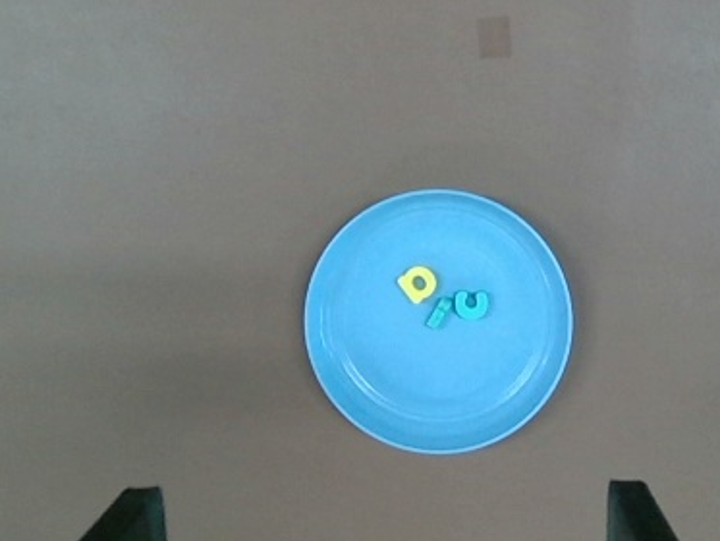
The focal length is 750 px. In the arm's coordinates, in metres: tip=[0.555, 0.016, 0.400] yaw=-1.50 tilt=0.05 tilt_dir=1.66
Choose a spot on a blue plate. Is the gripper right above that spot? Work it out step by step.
Blue plate: pixel (443, 389)
Where the gripper would land: (452, 253)
Offset right in the picture ~ -0.009 m
Offset up in the picture ~ -0.105 m
Picture right, in the arm's axes = (cos(yaw), sin(yaw)) = (cos(-1.50), sin(-1.50)) = (0.071, -0.997)
Picture up, in the arm's axes = (-sin(yaw), cos(yaw)) = (0.997, 0.071)
Move = offset right * picture right + offset up * picture up = -0.009 * (0.071, -0.997) + (-0.105) * (0.997, 0.071) = (-0.105, 0.002) m
Goal = tip + move = (0.555, 0.016) + (-0.105, 0.002) = (0.450, 0.018) m
Length of the move = sqrt((-0.105)**2 + 0.002**2) = 0.105 m
Lined up (within 0.02 m)? 0.105 >= 0.02, so no
